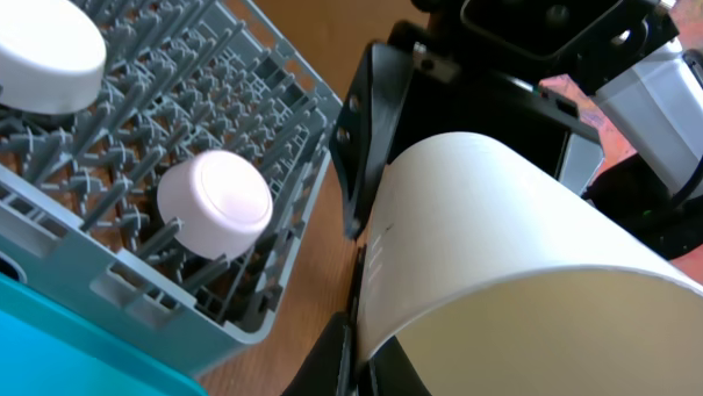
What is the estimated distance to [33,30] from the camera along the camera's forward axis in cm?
30.1

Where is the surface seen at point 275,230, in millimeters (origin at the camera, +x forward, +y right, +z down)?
(459, -91, 39)

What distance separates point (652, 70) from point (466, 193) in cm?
27.1

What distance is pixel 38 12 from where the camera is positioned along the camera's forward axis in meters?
0.312

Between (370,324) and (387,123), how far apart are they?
0.096 meters

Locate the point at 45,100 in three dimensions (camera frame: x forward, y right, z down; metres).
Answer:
(0.313, -0.252, -0.081)

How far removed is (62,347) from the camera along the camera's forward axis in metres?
0.296

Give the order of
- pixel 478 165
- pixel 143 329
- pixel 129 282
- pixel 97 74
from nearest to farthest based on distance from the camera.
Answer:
1. pixel 478 165
2. pixel 129 282
3. pixel 143 329
4. pixel 97 74

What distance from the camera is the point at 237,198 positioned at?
378mm

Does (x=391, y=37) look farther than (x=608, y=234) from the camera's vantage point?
Yes

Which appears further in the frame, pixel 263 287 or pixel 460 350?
pixel 263 287

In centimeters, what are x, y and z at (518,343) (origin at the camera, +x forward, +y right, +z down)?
(11.1, 5.0, 4.3)

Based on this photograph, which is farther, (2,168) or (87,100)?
(87,100)

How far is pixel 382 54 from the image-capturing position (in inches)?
6.35

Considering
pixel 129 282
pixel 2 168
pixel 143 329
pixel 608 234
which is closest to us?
pixel 608 234

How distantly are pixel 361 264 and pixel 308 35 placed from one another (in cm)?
55.1

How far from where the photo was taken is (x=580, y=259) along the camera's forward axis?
62 mm

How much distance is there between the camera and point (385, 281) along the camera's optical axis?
0.076 meters

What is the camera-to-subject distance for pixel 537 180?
9.1 centimetres

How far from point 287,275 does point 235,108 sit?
11.67 inches

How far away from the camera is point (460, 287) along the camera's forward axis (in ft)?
0.204

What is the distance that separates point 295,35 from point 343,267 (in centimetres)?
56.4

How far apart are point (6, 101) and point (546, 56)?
383 millimetres
